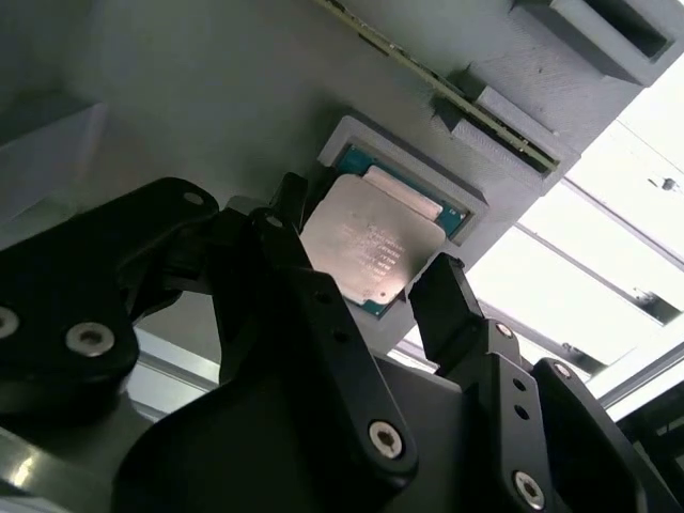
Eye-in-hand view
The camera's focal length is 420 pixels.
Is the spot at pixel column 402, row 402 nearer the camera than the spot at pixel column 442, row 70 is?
yes

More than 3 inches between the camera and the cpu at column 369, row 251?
yes

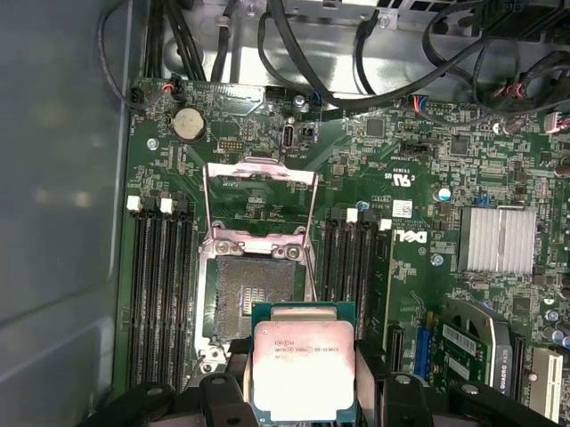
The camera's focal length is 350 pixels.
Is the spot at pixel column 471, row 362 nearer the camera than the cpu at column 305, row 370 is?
no

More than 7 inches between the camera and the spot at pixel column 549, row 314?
yes

